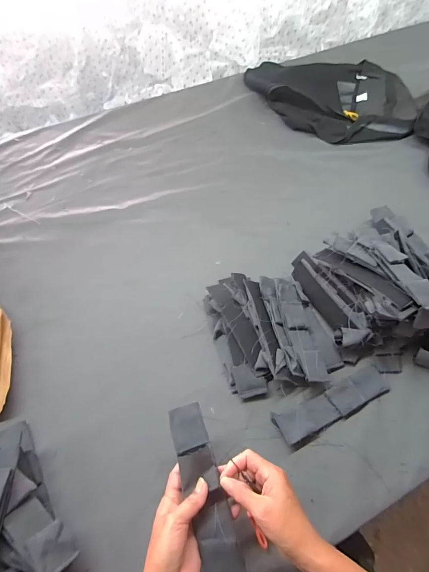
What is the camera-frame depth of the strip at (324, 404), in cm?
52.0
